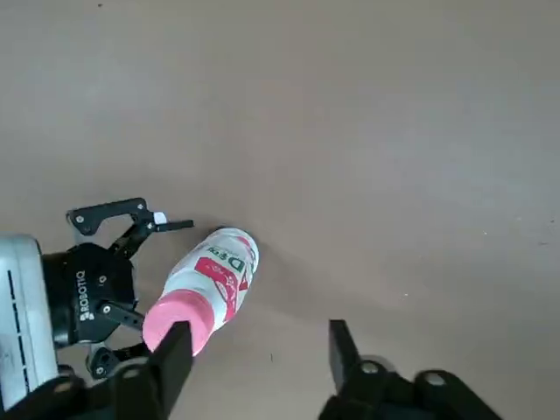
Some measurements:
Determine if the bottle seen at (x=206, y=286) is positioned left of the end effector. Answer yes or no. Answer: yes
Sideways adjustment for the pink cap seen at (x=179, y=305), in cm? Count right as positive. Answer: -5.0
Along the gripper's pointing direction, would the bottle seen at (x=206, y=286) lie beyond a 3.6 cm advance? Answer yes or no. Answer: yes
